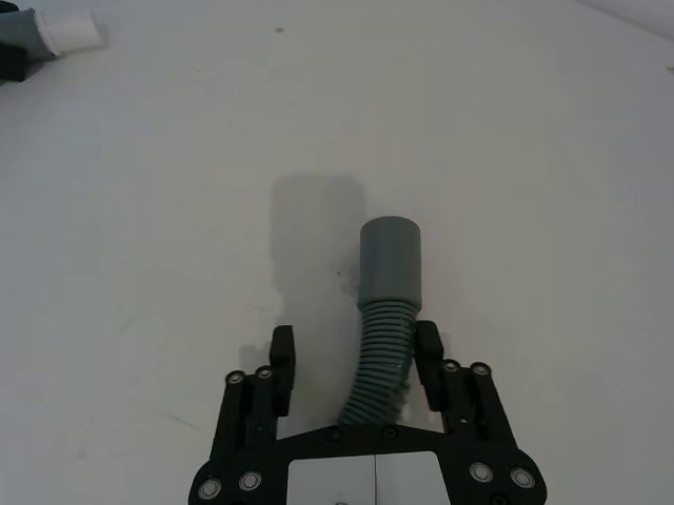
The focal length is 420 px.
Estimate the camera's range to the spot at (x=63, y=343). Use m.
0.165 meters from the camera.
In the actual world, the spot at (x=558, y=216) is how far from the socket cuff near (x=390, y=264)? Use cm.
Just about 10.8 centimeters.
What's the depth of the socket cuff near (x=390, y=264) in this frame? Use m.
It's about 0.168 meters away.
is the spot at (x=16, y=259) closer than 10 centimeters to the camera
nope
